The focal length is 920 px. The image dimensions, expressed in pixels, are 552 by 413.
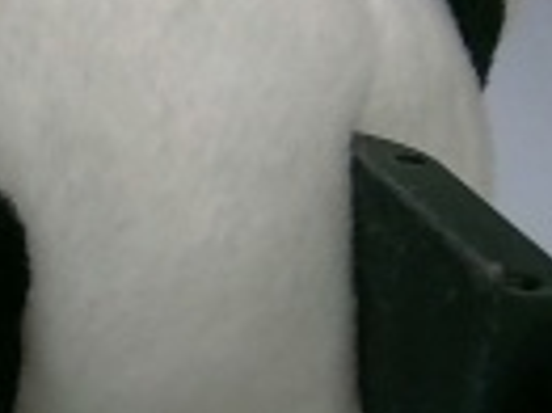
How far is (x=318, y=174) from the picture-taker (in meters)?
0.096

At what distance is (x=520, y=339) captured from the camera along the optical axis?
0.252ft

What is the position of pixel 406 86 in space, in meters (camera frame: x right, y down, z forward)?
(0.014, -0.014, 0.111)

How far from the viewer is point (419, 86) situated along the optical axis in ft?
0.374

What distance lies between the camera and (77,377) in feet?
0.281

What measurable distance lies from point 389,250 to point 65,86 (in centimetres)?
3.4

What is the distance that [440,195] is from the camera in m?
0.091

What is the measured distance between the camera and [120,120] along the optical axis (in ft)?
0.279

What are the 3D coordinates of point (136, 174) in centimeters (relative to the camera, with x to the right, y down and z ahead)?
(-1.3, -0.3, 8.5)

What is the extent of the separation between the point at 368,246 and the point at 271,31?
2.3 centimetres

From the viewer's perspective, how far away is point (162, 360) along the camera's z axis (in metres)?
0.087

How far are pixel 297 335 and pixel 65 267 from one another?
0.079 ft

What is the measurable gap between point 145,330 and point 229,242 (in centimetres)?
1.2

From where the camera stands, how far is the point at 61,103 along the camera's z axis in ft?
0.276

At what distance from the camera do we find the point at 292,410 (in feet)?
0.308

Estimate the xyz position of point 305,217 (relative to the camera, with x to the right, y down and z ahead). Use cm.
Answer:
(0.2, 0.1, 9.5)

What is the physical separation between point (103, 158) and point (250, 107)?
1.6 centimetres
